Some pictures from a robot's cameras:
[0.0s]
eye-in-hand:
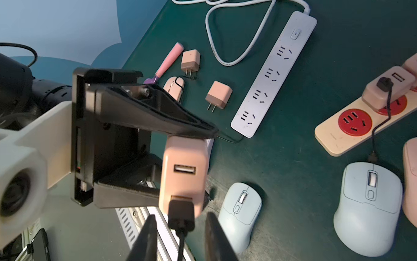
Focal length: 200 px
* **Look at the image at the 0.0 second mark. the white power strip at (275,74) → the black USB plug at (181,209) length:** 33.9 centimetres.
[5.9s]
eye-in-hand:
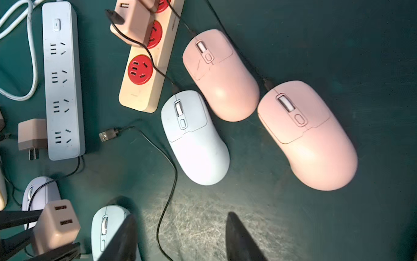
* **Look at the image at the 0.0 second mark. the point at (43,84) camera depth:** 16.1 centimetres.
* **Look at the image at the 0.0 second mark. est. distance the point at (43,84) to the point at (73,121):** 6.8 centimetres.
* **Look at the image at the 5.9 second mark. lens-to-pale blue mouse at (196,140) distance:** 23.4 centimetres.
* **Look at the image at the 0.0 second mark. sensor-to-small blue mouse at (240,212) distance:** 36.7 centimetres.
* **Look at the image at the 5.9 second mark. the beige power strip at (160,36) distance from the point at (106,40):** 11.0 centimetres.
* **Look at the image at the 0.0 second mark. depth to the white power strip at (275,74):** 38.9 centimetres.
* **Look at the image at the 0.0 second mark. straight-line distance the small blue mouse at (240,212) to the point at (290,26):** 32.2 centimetres.
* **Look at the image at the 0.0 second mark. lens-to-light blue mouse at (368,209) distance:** 30.2 centimetres.
